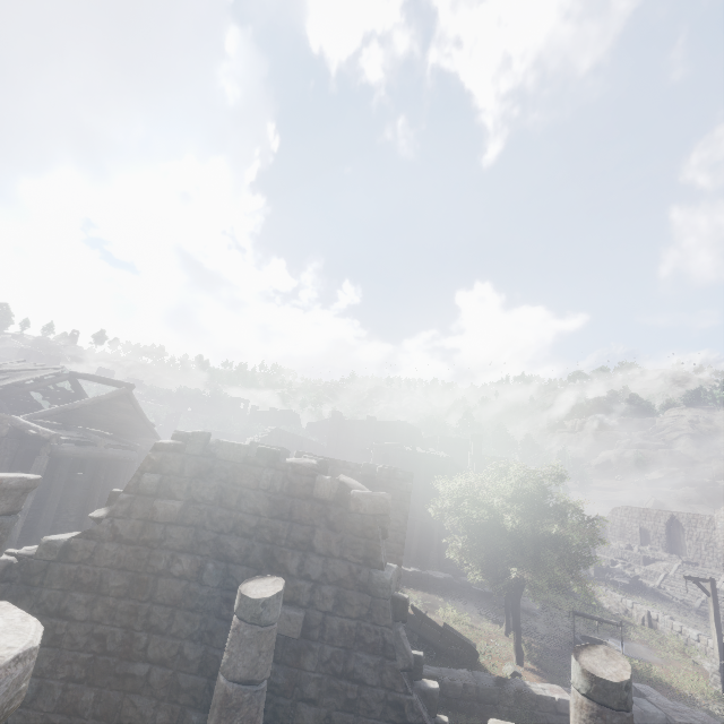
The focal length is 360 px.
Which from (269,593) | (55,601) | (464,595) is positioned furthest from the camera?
(464,595)

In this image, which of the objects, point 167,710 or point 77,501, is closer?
point 167,710

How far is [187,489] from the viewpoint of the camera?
6.79m

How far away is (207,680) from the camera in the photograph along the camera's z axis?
5.83m

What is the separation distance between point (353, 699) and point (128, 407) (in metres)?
20.0

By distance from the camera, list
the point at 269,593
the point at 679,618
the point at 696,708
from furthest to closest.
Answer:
the point at 679,618 → the point at 696,708 → the point at 269,593

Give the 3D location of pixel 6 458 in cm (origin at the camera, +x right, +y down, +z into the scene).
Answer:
(-1444, 393, 1470)

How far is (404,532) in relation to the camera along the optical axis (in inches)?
482

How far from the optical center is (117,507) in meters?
6.72

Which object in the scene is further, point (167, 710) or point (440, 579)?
point (440, 579)

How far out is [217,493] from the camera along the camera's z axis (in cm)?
674

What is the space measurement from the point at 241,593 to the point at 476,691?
38.5 ft

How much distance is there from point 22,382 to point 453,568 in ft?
99.8

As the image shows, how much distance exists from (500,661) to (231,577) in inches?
603

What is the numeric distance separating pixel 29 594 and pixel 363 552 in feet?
19.2

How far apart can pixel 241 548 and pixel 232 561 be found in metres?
0.26

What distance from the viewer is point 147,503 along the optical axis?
6.73 meters

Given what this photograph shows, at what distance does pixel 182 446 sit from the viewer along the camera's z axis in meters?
7.04

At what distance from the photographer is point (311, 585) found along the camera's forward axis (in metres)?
6.21

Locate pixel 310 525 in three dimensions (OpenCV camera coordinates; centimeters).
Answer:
(-92, 293, 649)

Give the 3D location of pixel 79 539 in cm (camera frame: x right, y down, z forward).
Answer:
(-511, 321, 655)

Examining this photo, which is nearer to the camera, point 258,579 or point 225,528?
point 258,579

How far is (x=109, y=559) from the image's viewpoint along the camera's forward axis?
254 inches
